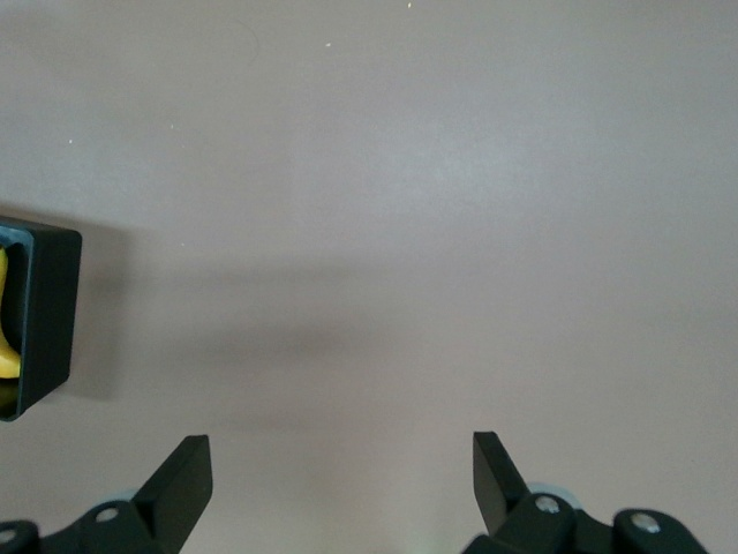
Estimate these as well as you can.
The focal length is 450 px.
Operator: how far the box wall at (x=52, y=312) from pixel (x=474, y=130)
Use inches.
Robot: 23.3 inches
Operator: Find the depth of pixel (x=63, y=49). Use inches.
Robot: 22.7 inches
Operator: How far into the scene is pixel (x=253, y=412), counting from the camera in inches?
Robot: 25.5 inches
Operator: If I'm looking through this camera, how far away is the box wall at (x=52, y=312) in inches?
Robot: 22.4 inches
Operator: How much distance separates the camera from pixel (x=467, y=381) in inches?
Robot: 24.9 inches
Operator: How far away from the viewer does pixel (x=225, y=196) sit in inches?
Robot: 23.6 inches
